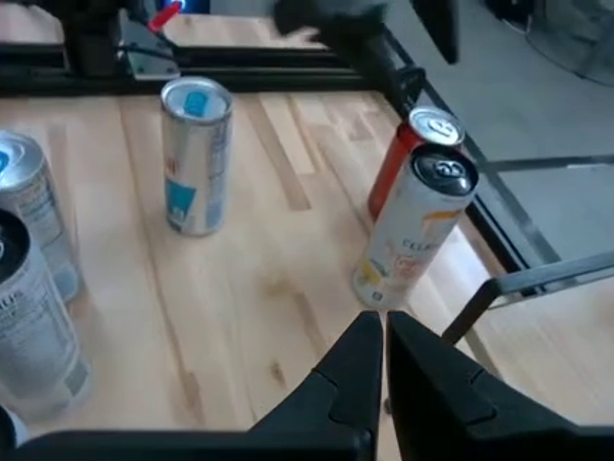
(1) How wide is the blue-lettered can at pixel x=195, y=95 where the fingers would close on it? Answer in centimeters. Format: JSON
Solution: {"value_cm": 5.0}
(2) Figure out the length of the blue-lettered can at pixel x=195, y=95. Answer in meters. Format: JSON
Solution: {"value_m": 0.137}
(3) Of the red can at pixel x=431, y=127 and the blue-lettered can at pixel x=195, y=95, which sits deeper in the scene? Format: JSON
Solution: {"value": "red can"}
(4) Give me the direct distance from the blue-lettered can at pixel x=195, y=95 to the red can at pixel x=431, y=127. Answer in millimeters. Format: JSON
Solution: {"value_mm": 205}
